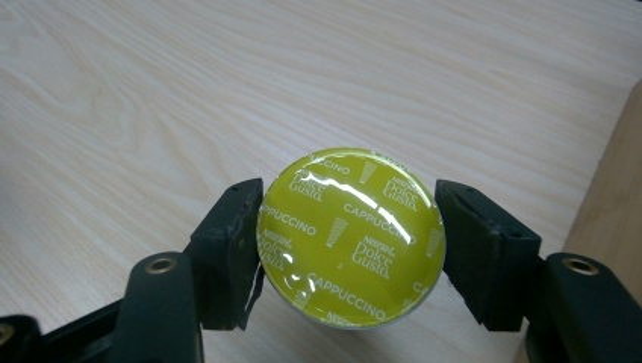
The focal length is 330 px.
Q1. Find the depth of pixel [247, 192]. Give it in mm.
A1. Approximately 85 millimeters

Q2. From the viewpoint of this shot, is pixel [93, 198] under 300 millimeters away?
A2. Yes

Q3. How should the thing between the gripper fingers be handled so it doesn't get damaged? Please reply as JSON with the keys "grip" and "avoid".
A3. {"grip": "hold it by opposite sides of the rim with gentle, even pressure", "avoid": "pressing on or puncturing the shiny lid"}

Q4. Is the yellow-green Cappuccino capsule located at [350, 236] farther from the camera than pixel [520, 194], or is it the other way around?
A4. Pixel [520, 194]

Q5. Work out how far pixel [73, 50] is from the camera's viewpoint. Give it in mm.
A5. Approximately 238 millimeters

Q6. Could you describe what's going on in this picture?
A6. A pair of black gripper fingers is closed around a round coffee capsule with a shiny yellow-green lid printed with white lettering. Beneath it is a pale surface with a wood grain pattern, and a browner wooden piece shows at the right edge.

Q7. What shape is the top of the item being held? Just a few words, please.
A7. Round, like a disc.

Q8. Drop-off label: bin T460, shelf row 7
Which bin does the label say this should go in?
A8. The label says it should go in bin T460.

